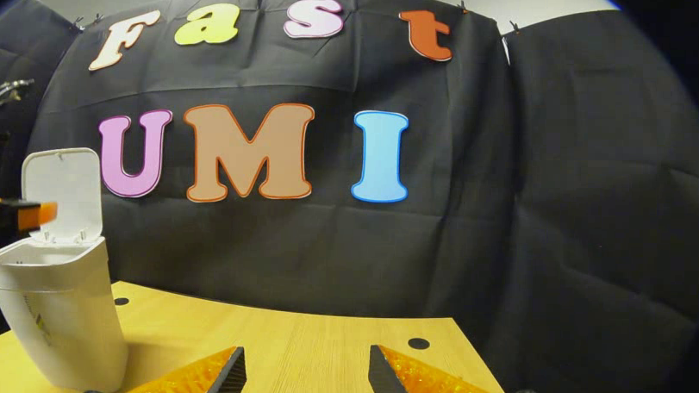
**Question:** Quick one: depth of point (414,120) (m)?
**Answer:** 0.757 m.

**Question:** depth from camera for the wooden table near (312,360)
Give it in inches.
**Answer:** 18.3 in.

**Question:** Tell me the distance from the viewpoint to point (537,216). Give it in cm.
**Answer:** 72.0 cm.

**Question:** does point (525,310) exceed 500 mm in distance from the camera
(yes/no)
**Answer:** Yes.

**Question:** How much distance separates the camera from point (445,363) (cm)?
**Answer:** 48.0 cm.

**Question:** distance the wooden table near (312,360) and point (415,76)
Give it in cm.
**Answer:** 86.6 cm.

